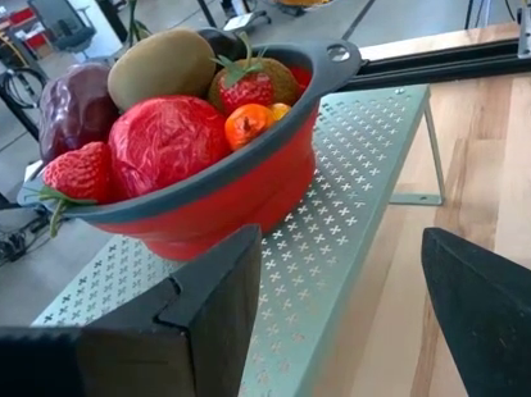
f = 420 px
end effector centering move for the kiwi near (166, 68) (cm): left 9.5; up 2.8
the red bowl near (248, 190) sideways correction (cm): left 4.2
lateral correction for the crinkled red ball near (168, 142) (cm): left 8.1
fingers to the crinkled red ball near (168, 142) forward along the tool axis (cm): 11.0
gripper approach offset of the kiwi near (166, 68) (cm): 15.9
the red bowl near (248, 190) ahead of fingertips along the approach axis (cm): 11.5
